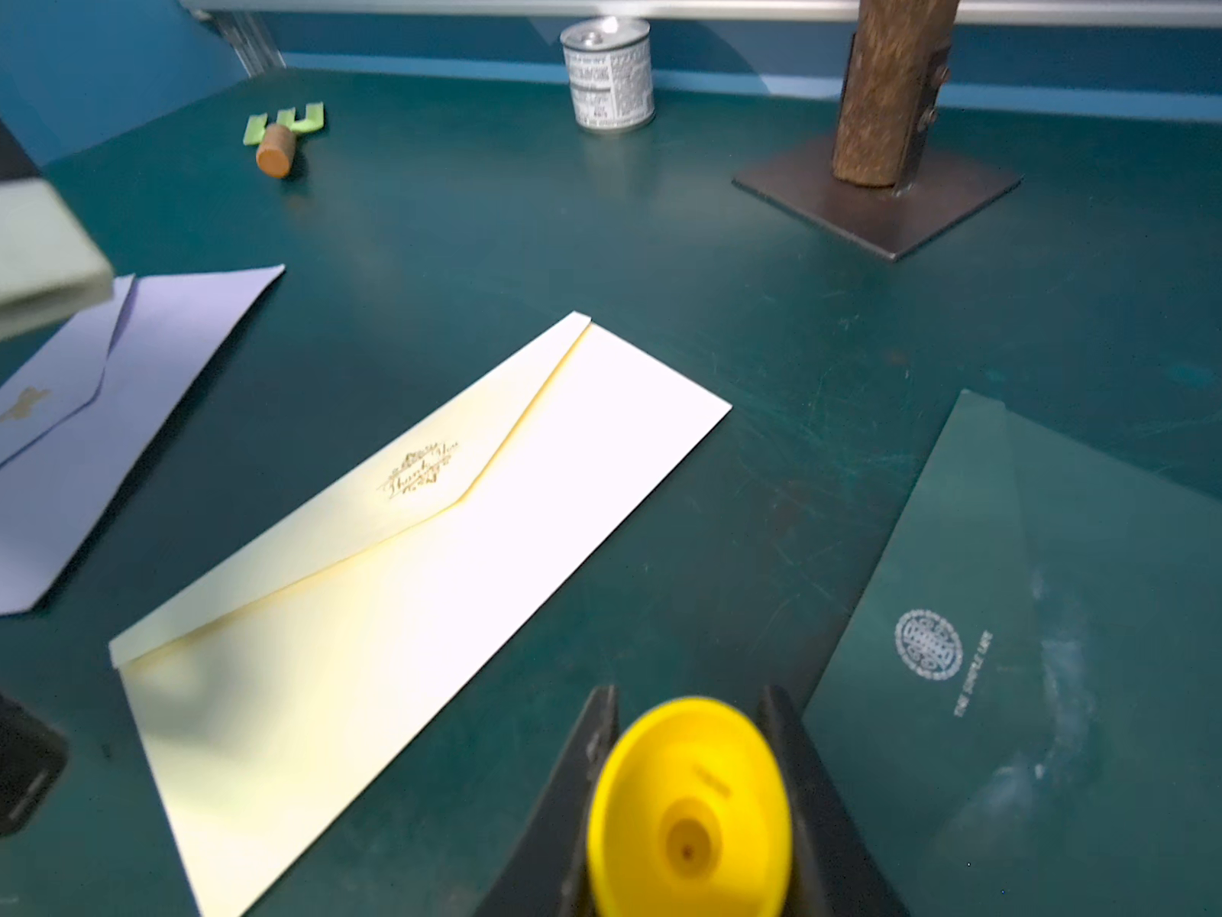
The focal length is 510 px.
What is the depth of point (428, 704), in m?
0.167
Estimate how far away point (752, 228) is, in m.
0.353
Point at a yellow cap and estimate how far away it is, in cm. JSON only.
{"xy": [689, 845], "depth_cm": 7.1}
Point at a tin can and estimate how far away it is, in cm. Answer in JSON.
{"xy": [607, 46], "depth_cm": 43.4}
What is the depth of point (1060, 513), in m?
0.201
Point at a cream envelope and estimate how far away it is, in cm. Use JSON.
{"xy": [302, 660], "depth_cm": 17.8}
